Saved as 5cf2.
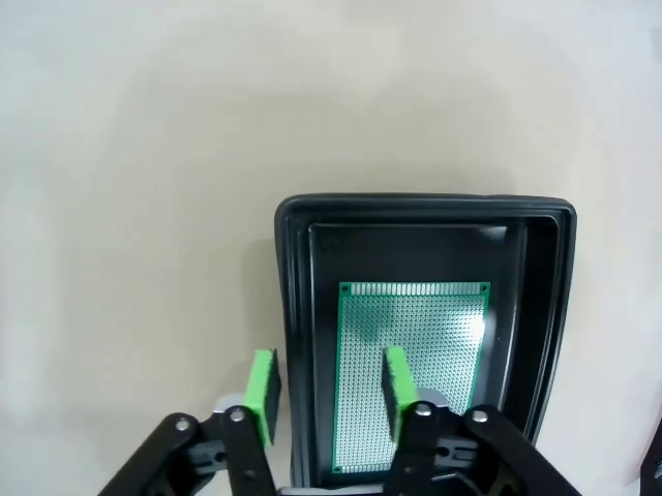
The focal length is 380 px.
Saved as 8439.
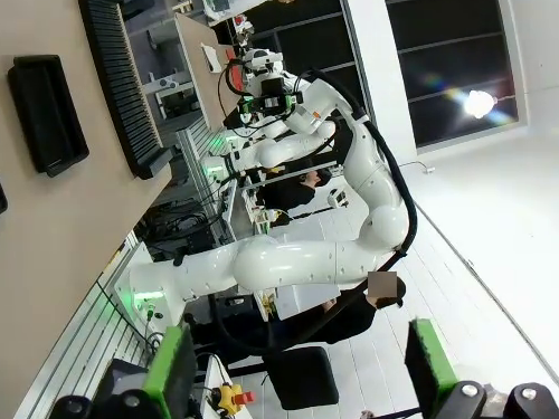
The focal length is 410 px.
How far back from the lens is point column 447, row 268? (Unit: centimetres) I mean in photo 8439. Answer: about 311.5 centimetres
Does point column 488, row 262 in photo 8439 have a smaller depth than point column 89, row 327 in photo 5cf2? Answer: no
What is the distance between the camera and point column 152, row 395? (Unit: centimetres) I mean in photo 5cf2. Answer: about 18.2 centimetres
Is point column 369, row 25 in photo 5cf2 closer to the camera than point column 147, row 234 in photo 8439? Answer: yes
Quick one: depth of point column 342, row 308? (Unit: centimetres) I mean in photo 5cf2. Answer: about 18.1 centimetres
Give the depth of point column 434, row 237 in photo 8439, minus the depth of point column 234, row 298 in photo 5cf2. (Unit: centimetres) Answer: 338.0 centimetres
